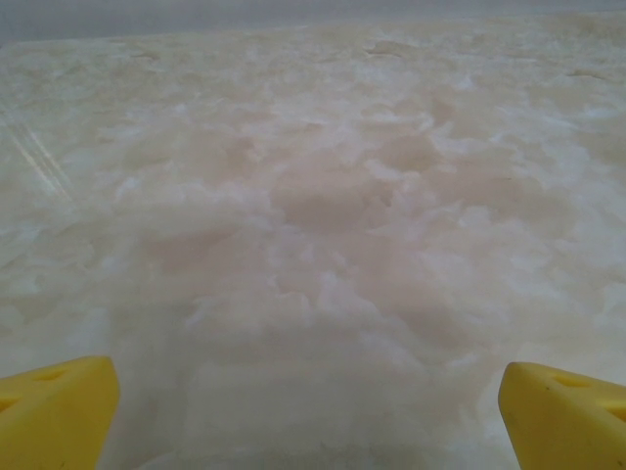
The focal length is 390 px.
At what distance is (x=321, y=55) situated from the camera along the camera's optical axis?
0.33 meters

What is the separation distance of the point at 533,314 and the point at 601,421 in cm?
11.9

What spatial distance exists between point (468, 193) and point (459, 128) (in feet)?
0.21

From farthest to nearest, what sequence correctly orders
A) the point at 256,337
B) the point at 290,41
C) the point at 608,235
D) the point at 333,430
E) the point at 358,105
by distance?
the point at 290,41
the point at 358,105
the point at 608,235
the point at 256,337
the point at 333,430

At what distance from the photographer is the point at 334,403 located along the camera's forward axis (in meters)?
0.15

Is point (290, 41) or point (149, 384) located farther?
point (290, 41)

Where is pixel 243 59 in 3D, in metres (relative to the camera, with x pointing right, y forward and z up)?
(-0.055, 0.332, 0.155)

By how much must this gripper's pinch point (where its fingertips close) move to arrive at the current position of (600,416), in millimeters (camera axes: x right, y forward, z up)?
(50, -27, 3)

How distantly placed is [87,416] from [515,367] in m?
0.10

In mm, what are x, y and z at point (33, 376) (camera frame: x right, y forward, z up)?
(-57, 80, -29)

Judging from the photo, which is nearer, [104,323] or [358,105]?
[104,323]

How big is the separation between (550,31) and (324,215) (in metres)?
0.31

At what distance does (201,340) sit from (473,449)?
0.12m

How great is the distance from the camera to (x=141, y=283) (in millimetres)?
190

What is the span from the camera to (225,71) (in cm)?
31.9

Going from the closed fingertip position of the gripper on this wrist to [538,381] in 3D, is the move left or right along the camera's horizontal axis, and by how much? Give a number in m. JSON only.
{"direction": "right", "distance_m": 0.048}

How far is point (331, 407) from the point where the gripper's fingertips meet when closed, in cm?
6.5

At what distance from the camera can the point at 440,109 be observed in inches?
10.85

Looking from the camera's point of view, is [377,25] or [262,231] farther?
[377,25]

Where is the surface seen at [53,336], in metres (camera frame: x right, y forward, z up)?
(-0.115, 0.173, -0.045)

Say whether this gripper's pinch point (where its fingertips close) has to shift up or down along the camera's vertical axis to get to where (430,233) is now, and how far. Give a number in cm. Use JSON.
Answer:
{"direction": "up", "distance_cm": 3.7}

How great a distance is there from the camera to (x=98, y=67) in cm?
33.4

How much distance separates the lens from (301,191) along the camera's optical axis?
22.7cm

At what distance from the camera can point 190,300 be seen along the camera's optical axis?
18.3 centimetres

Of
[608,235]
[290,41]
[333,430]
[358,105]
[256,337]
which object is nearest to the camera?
[333,430]

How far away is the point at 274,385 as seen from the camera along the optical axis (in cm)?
15.6

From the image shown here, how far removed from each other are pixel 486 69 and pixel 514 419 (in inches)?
11.82
